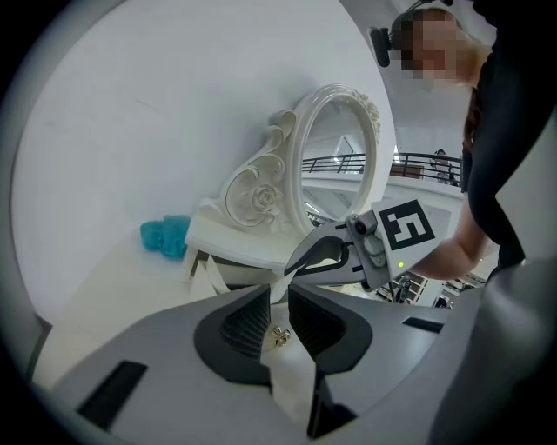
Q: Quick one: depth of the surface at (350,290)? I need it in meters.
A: 0.506 m
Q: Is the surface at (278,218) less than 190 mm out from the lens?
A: No
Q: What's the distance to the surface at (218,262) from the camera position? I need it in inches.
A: 7.5 in
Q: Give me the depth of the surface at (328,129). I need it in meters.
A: 0.435 m
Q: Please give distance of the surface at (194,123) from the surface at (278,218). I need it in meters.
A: 0.312 m
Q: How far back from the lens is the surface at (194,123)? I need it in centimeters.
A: 22.3 cm
